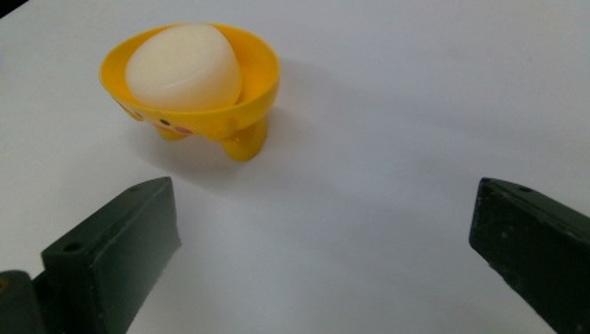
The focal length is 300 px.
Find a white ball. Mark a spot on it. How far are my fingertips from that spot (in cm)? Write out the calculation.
Where the fingertips would meet: at (318, 184), depth ≈ 11.2 cm
White ball: at (182, 77), depth ≈ 16.4 cm
Ahead = object depth − fingertip depth = 16.4 − 11.2 = 5.2 cm
Right of the fingertips ≈ -7.0 cm
Down from the fingertips ≈ -5.5 cm
Distance = √(ahead² + right² + down²) = √(5.2² + (-7.0)² + (-5.5)²) = 10.3 cm
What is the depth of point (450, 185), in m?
0.170
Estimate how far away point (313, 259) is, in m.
0.164
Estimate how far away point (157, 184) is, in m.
0.086
